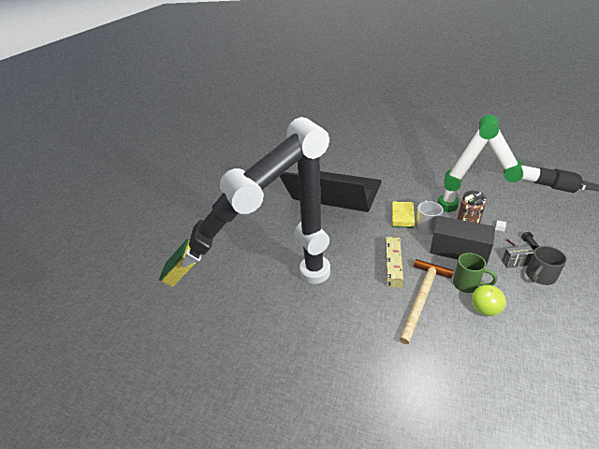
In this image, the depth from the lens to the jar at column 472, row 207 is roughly 46 inches.
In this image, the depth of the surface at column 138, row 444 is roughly 32 inches.
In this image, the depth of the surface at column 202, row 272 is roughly 47 inches.
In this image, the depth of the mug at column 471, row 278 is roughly 39 inches.
